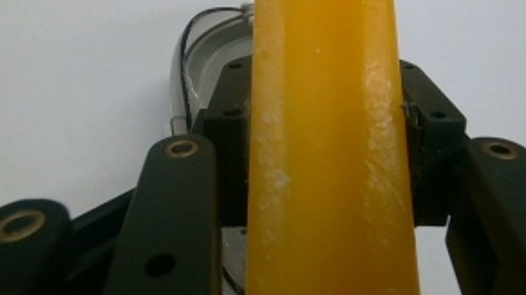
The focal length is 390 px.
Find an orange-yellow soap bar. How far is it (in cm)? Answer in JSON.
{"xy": [331, 237], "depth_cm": 7.2}
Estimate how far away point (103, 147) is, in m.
0.191
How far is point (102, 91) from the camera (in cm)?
20.0
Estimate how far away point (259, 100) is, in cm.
8.1
